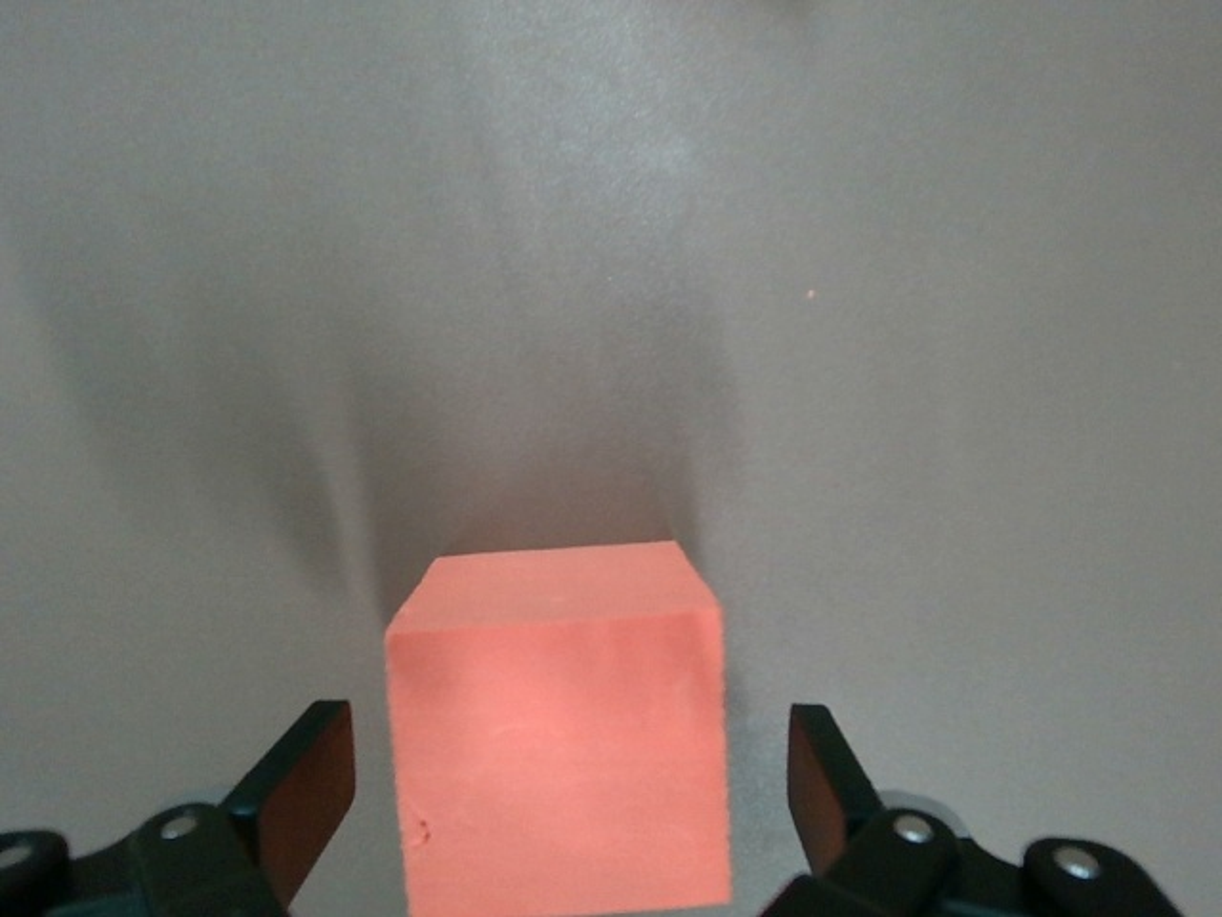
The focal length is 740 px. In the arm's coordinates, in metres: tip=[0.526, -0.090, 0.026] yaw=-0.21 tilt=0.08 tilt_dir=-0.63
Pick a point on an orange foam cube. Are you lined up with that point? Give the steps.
Orange foam cube: at (558, 734)
Spot straight below the gripper: (570, 746)
Error right in the image ≈ -0.003 m
Error up in the image ≈ 0.017 m
Image right, in the arm's axes = (cos(yaw), sin(yaw)) = (cos(-0.21), sin(-0.21)) = (0.978, -0.208)
Image up, in the arm's axes = (-sin(yaw), cos(yaw)) = (0.208, 0.978)
Move = error right · image right + error up · image up = -0.003 · (0.978, -0.208) + 0.017 · (0.208, 0.978) = (0.001, 0.017) m
Target = tip + move = (0.526, -0.090) + (0.001, 0.017) = (0.527, -0.073) m
Length of the move = √(0.001² + 0.017²) = 0.017 m
Lined up (within 0.02 m)? 0.017 < 0.02, so yes
